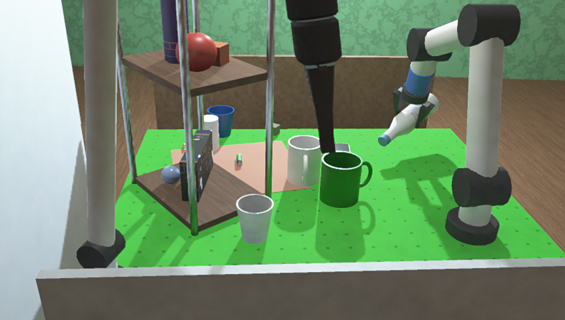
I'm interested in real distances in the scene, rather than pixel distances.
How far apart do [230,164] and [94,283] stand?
0.62 meters

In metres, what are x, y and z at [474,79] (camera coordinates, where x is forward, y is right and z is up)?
(0.976, 0.370, 0.154)

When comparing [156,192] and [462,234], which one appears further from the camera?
[156,192]

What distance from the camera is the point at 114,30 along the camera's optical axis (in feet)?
2.16

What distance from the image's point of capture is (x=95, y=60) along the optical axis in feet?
2.17

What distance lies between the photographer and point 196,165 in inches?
42.41

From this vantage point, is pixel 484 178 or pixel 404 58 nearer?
pixel 484 178

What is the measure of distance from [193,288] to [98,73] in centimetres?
33.4

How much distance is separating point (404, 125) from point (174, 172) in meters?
0.62

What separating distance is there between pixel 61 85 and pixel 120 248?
682 mm

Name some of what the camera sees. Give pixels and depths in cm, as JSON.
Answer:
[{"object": "cup", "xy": [254, 221], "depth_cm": 98.0}, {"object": "bottle", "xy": [405, 122], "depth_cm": 136.5}, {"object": "ball", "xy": [170, 175], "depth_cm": 116.1}]

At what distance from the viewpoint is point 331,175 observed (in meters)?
1.11

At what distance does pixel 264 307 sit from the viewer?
77.7 centimetres

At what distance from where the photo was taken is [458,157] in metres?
1.40

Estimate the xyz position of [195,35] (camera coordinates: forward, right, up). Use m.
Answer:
(0.965, -0.165, 0.238)

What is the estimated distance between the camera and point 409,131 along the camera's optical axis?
1.38m

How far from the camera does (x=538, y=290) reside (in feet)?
2.63

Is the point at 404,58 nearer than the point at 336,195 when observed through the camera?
No
